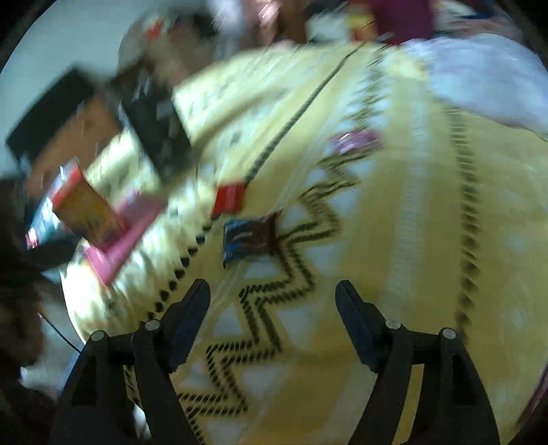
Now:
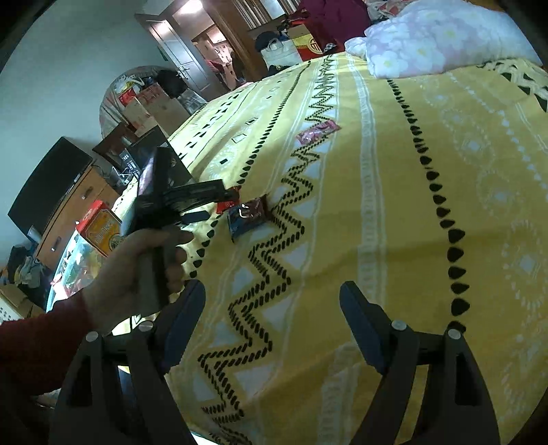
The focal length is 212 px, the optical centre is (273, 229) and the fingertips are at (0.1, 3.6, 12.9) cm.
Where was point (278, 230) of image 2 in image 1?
[282, 274]
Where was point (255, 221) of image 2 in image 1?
[257, 249]
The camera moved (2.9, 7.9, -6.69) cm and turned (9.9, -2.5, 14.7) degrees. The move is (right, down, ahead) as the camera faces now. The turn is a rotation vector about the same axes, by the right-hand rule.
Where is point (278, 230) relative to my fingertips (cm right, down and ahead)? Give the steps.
In image 1: (282, 274)
Lens distortion: small
With the camera's turn undone = (282, 274) rotated by (-9.9, 2.5, -14.7) degrees = (309, 309)
Shift in y = 309 - 230 = 79 px
Pixels from centre = 309 - 229 = 80 px
Depth = (focal length * move down - pixels from centre * move ahead) / shift = (212 * 7.9 - 80 * (-6.69)) / 79 = (1674.8 - (-535.2)) / 79 = 2210 / 79 = 28.0 cm
Right of the camera = (x - centre x) * depth / focal length = (278 - 273) * 28.0 / 212 = 0.7 cm
Down from the camera = (y - centre y) * depth / focal length = (230 - 229) * 28.0 / 212 = 0.1 cm
From the fingertips = (right, down, depth) - fingertips = (0.7, 0.1, 28.0) - (0.1, 3.6, 12.9) = (0.6, -3.5, 15.1) cm
Between the fingers? no
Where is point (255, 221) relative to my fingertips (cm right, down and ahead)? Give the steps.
In image 1: (257, 249)
Lens distortion: small
With the camera's turn undone = (257, 249) rotated by (-9.9, 2.5, -14.7) degrees = (276, 289)
Shift in y = 289 - 221 = 68 px
Pixels from centre = 289 - 229 = 60 px
Depth = (focal length * move down - pixels from centre * move ahead) / shift = (212 * 7.9 - 60 * (-6.69)) / 68 = (1674.8 - (-401.4)) / 68 = 2076.2 / 68 = 30.5 cm
Right of the camera = (x - centre x) * depth / focal length = (255 - 273) * 30.5 / 212 = -2.6 cm
Down from the camera = (y - centre y) * depth / focal length = (221 - 229) * 30.5 / 212 = -1.2 cm
From the fingertips = (right, down, depth) - fingertips = (-2.6, -1.2, 30.5) - (0.1, 3.6, 12.9) = (-2.7, -4.8, 17.6) cm
Between the fingers? no
